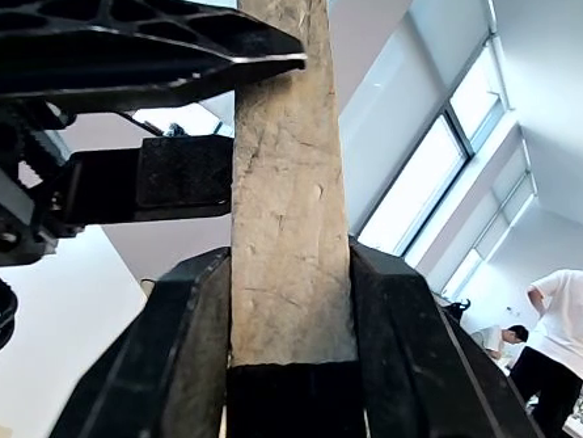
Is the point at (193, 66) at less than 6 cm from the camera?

No

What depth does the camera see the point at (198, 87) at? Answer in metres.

Approx. 0.099 m

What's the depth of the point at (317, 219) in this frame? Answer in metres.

Approx. 0.096 m

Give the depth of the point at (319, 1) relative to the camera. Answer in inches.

Approx. 4.4 in

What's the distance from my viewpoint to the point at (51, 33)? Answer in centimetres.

Approx. 8.3 cm

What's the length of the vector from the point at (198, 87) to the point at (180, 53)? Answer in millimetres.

Approx. 8 mm

